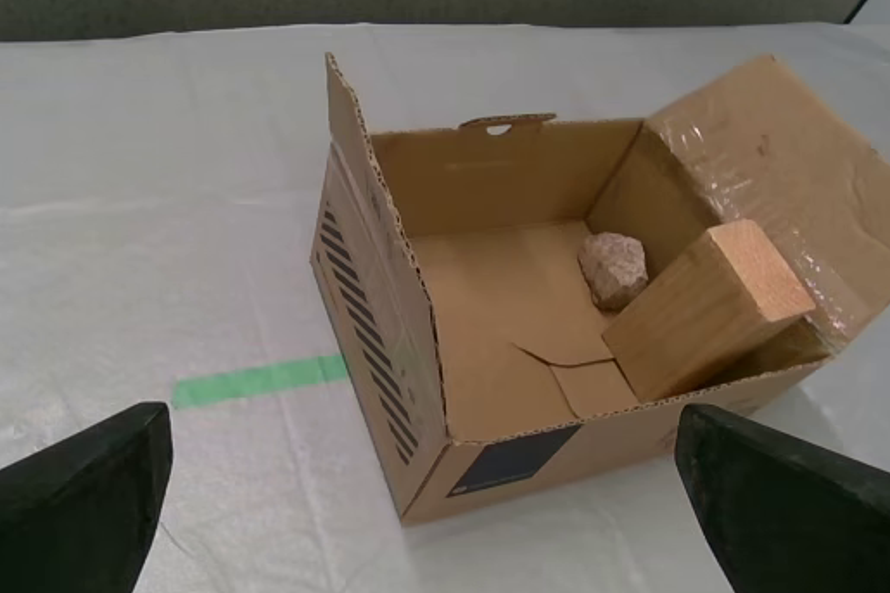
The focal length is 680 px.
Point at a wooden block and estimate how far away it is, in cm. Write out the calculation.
Pixel: (707, 310)
Opposite edges: (619, 366), (780, 255)
Apparent span = √((780 - 619)² + (366 - 255)²) = 196 px
Real span ≈ 11.2 cm
Depth = focal length · real span / apparent span = 680 · 11.2 / 196 = 38.9 cm
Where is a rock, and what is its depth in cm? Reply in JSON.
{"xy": [617, 267], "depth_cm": 43.8}
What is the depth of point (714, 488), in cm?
9.6
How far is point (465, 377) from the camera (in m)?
0.41
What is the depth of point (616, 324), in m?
0.43
